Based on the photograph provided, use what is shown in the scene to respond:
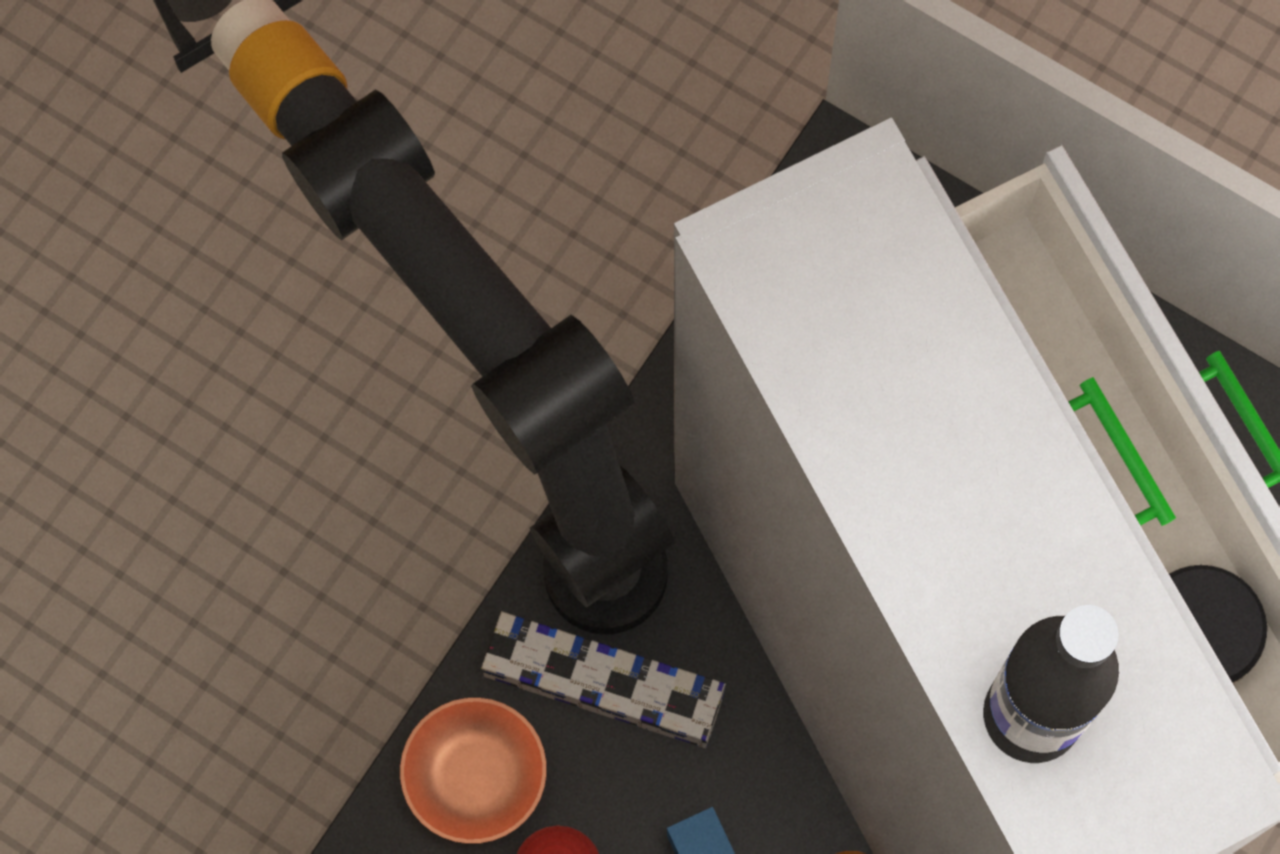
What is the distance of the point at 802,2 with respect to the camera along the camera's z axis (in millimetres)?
3193

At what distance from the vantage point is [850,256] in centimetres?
172.3

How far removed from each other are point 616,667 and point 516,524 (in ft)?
2.682

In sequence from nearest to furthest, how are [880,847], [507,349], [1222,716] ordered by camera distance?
[1222,716], [507,349], [880,847]

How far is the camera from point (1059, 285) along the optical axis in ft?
6.420

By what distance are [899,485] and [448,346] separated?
1454 millimetres

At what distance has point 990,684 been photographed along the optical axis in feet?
5.399

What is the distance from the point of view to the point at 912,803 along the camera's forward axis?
1895 mm

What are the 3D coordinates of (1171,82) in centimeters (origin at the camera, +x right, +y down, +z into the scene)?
(61.3, -39.7, 316.0)

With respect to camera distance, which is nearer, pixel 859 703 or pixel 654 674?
pixel 859 703

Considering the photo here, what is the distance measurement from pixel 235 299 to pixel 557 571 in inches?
41.11

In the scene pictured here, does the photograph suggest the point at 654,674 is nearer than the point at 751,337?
No

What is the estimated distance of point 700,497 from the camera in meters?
2.190

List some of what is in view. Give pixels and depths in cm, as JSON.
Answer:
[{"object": "bowl", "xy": [473, 770], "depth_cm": 222.9}, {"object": "box", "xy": [603, 679], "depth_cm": 221.4}]

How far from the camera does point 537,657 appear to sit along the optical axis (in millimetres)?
2220

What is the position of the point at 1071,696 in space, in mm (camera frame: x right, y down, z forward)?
(233, 145, 1477)

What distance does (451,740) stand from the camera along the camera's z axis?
2.235 meters

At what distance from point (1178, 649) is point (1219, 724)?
1.99 inches
